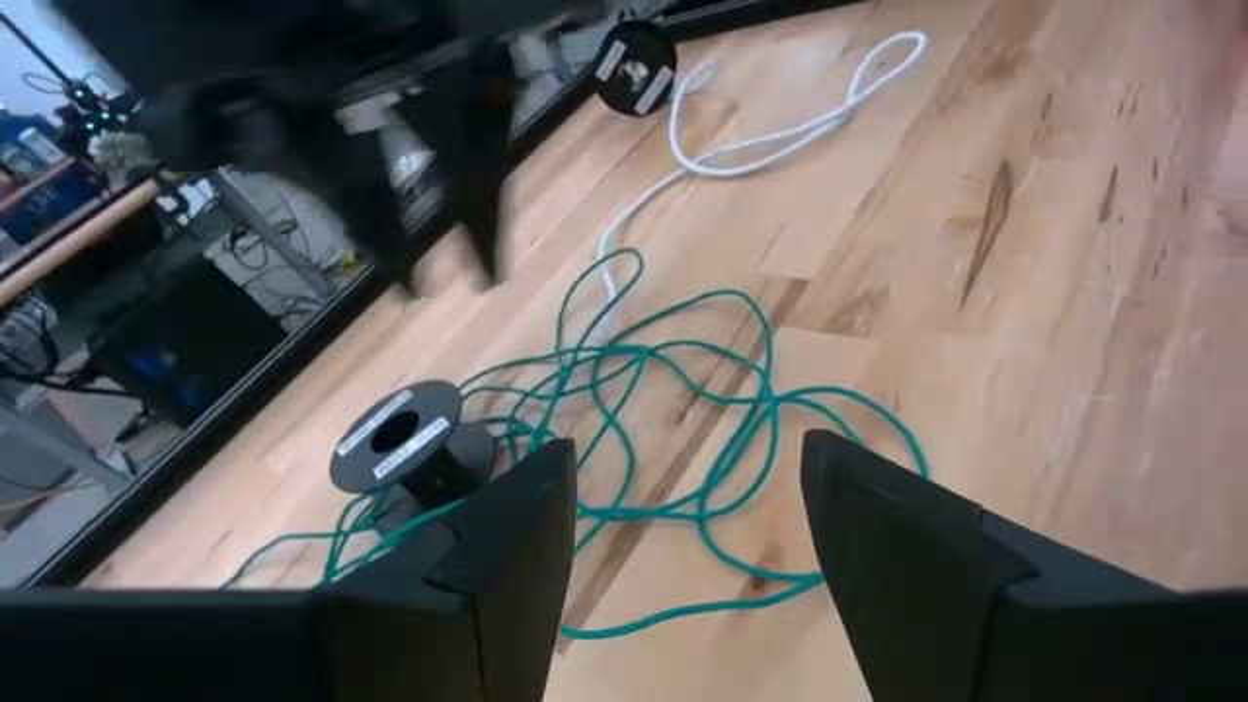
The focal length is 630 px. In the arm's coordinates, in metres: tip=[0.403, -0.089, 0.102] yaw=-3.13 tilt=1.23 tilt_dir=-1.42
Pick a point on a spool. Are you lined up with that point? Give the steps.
Spool: pixel (410, 447)
Going straight down, the gripper lands at: (810, 698)
Offset right in the picture ≈ -0.144 m
Offset up in the picture ≈ 0.111 m
Picture right, in the arm's axes = (cos(yaw), sin(yaw)) = (cos(-3.13), sin(-3.13)) = (-1.000, -0.012)
Picture up, in the arm's axes = (-sin(yaw), cos(yaw)) = (0.012, -1.000)
Move = offset right · picture right + offset up · picture up = -0.144 · (-1.000, -0.012) + 0.111 · (0.012, -1.000) = (0.145, -0.109) m
Goal = tip + move = (0.403, -0.089) + (0.145, -0.109) = (0.548, -0.198) m
Distance to move = √(0.145² + (-0.109)²) = 0.181 m
Lined up (within 0.02 m)? 0.181 ≥ 0.02, so no
